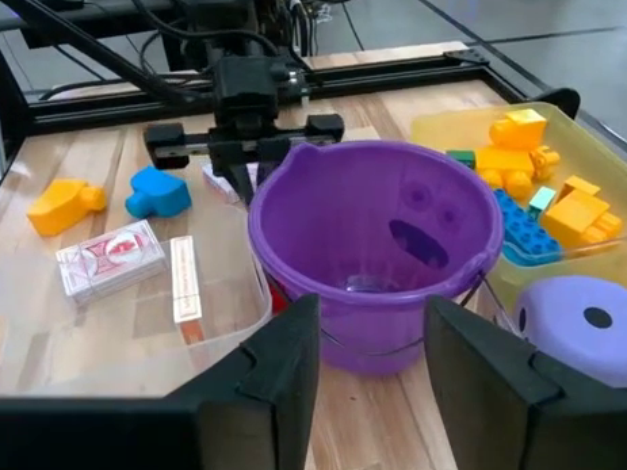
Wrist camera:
(1) On which side of the purple die does the gripper appear in the picture, right or left?
Solution: left
(2) Please state whether the purple die is down or up from the blue brick at (526, 235) in the image frame.
Solution: down
(3) In the camera image, which side of the blue brick at (526, 235) is the gripper on: left or right?
Solution: left
